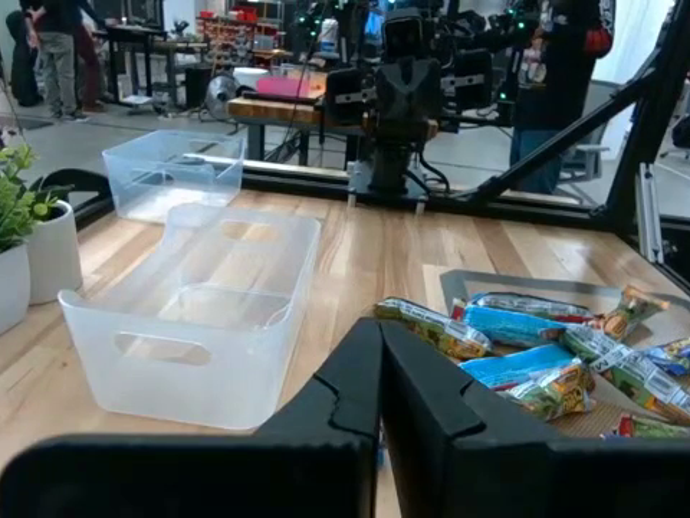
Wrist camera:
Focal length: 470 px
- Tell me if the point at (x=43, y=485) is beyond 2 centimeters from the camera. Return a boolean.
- true
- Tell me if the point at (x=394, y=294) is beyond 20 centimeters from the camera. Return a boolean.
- true
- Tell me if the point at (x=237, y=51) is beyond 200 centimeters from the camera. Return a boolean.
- true
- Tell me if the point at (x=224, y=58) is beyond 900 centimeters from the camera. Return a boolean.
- false
